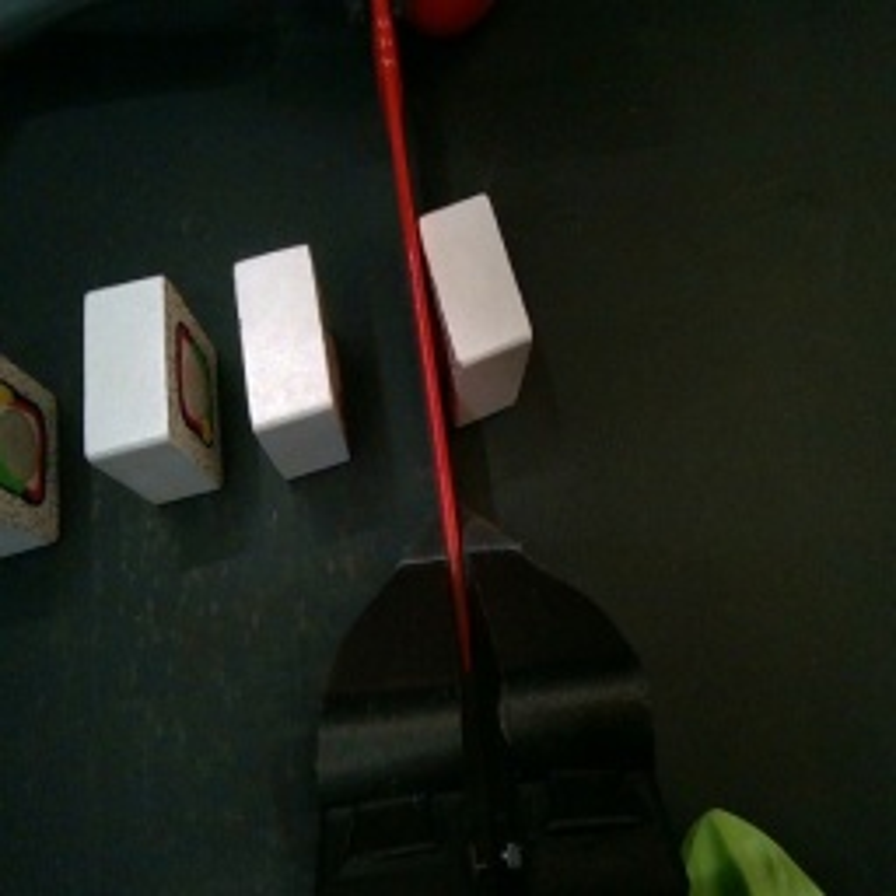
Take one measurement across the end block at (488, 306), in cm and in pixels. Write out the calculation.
True size ≈ 2.1 cm
Opposite edges: (439, 316), (518, 300)
Apparent size = √((518 - 439)² + (316 - 300)²) = 81 px
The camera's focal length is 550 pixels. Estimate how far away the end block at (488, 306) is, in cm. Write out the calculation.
Depth = focal length × true size / apparent size = 550 × 2.1 / 81 = 14.3 cm
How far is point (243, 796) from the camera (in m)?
0.152
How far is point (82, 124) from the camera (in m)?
0.207
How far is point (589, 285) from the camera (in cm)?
18.9
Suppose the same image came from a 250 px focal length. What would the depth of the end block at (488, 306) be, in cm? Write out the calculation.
Depth = focal length × true size / apparent size = 250 × 2.1 / 81 = 6.5 cm
